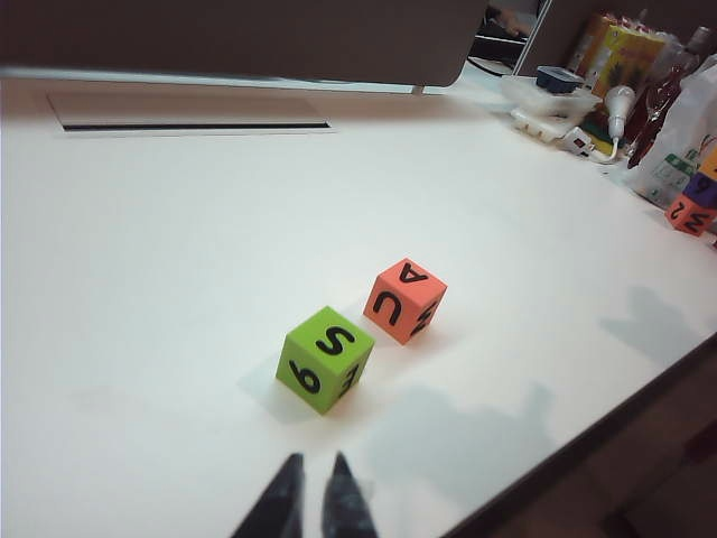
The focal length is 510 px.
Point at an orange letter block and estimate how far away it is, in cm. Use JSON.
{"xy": [407, 294], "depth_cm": 44.8}
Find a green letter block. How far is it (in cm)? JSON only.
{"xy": [327, 350], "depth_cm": 36.6}
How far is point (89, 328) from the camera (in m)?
0.385
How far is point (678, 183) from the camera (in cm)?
90.3
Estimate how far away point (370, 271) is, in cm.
54.5
